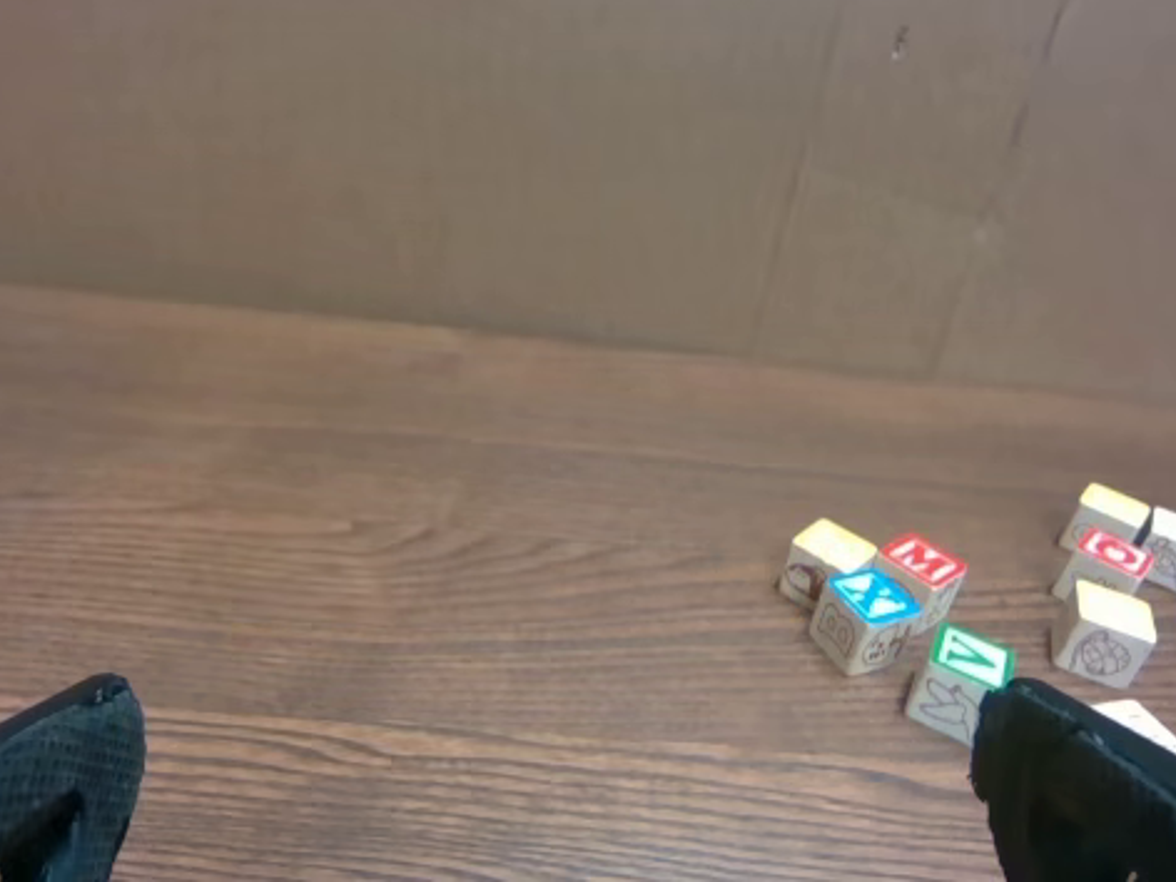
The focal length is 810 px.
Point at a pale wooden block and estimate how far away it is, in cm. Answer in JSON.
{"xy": [1102, 636], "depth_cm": 34.7}
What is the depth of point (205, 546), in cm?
36.5
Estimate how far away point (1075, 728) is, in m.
0.08
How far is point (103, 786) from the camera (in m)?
0.08
